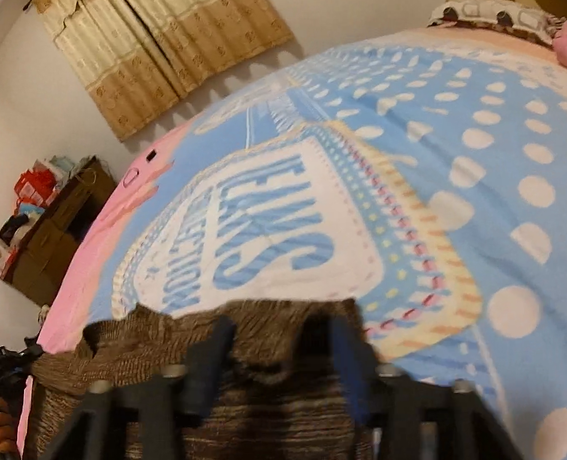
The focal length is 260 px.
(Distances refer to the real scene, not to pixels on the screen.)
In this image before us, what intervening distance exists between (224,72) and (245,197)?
1.71 m

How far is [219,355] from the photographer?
0.285ft

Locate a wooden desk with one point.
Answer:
(55, 231)

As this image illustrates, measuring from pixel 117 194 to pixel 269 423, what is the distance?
797mm

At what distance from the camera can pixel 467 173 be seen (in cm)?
14.5

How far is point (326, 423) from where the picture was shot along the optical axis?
0.10 m

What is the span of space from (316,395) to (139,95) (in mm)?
1976

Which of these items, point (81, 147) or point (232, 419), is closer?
point (232, 419)

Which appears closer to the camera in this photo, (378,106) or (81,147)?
(378,106)

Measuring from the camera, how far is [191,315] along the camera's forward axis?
163 millimetres

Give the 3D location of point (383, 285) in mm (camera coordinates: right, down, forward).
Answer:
(52, 28, 126)

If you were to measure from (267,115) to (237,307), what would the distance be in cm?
38.1

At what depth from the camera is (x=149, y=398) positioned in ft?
0.20

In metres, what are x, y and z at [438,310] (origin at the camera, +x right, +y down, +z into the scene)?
(0.074, 0.036, 0.102)

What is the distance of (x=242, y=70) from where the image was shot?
1535 mm

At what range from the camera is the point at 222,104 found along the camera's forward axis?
2.556ft

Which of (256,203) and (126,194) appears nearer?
(256,203)

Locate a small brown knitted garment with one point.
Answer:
(270, 424)

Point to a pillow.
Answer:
(493,14)

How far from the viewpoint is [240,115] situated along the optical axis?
20.77 inches
